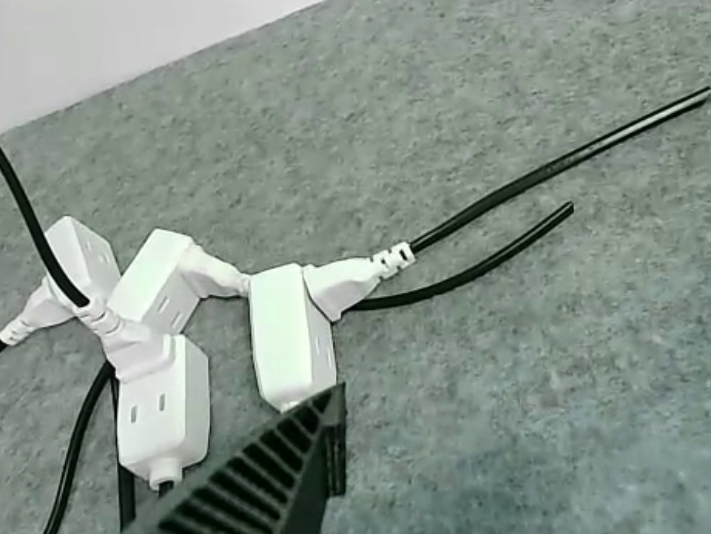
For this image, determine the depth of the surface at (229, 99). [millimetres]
About 404 millimetres.
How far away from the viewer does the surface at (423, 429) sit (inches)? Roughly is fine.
About 9 inches.
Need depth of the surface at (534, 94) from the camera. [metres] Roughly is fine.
About 0.30 metres.
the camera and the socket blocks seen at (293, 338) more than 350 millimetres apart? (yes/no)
No.
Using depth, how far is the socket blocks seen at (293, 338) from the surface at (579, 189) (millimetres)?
About 120 millimetres.
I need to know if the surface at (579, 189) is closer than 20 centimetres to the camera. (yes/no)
No.
